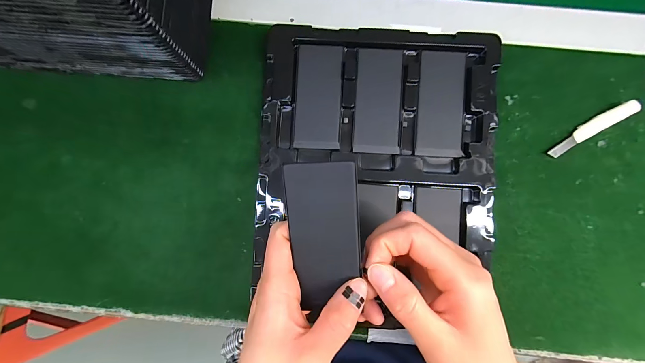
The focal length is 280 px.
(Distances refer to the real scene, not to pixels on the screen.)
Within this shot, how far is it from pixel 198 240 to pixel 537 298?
1.087 feet

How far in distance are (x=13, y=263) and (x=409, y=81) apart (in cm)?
42.4

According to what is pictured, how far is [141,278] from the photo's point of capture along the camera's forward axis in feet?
0.91

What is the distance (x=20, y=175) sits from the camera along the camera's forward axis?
0.914 feet

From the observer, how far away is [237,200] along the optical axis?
27.9 centimetres

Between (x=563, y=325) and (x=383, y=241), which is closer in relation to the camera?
(x=383, y=241)

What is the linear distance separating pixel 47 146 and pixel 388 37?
0.35 m

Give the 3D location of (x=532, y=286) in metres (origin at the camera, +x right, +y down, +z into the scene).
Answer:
(0.201, 0.100, 0.271)

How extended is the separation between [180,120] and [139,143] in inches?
1.81

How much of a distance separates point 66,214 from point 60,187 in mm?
28

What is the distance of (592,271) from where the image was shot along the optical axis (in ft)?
0.89

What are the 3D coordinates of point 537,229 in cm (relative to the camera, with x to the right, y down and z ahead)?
(20.8, 4.6, 27.2)

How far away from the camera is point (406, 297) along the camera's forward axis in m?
0.16

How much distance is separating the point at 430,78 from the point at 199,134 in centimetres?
22.9

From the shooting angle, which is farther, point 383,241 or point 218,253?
point 218,253

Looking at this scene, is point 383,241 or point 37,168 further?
point 37,168

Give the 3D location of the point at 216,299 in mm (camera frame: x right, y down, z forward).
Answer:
(-102, 114, 273)

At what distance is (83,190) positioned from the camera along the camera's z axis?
28.0 cm

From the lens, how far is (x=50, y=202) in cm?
28.0

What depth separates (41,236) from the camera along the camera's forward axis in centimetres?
27.8

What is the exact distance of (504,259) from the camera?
270mm
